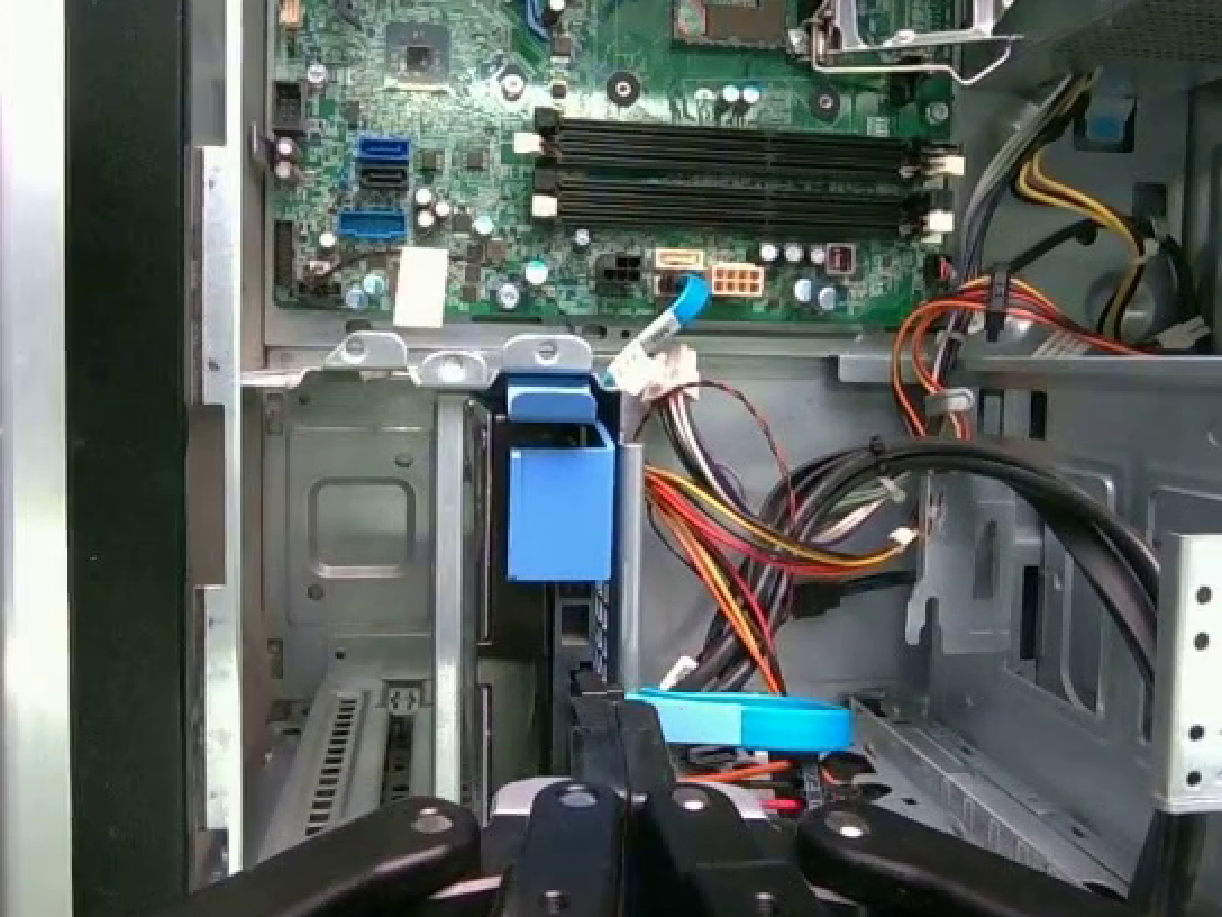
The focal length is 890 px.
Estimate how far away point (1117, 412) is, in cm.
24.7
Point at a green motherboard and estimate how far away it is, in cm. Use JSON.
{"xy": [540, 73], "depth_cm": 30.7}
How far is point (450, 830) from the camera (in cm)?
10.3
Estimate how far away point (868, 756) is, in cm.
30.6
